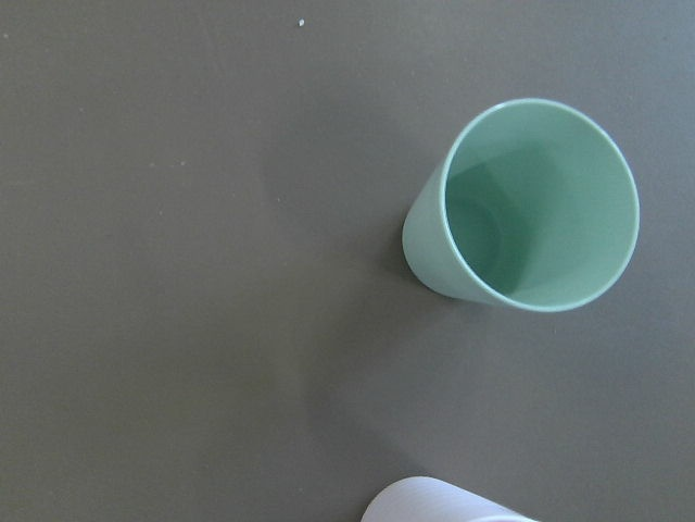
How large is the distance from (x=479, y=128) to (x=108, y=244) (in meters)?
0.167

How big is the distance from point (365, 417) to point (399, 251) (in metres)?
0.081

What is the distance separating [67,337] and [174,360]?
46mm

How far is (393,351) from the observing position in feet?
0.798

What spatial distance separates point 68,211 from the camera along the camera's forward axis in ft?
0.743

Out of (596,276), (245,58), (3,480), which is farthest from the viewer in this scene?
(245,58)

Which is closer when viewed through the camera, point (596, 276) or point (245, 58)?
point (596, 276)

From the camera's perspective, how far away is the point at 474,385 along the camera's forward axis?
24.8 centimetres

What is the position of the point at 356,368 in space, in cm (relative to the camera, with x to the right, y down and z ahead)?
(0.4, 4.9, 23.9)

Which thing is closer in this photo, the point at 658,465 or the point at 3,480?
the point at 3,480

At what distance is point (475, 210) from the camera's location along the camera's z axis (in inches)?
10.15

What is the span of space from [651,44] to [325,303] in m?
0.245

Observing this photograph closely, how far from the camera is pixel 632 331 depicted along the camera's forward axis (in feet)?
0.875

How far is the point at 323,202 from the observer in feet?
0.811

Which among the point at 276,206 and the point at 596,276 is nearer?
the point at 596,276

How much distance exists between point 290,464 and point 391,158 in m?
0.155

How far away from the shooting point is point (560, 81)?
28.0 cm

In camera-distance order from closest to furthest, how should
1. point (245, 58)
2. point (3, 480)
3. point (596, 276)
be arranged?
point (596, 276)
point (3, 480)
point (245, 58)

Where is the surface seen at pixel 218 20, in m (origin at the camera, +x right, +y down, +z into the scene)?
(-0.064, -0.121, 0.250)

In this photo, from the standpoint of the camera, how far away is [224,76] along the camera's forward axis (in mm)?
247

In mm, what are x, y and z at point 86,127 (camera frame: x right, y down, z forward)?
(-121, -63, 233)

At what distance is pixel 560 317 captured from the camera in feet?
0.855

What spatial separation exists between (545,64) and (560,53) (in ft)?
0.041
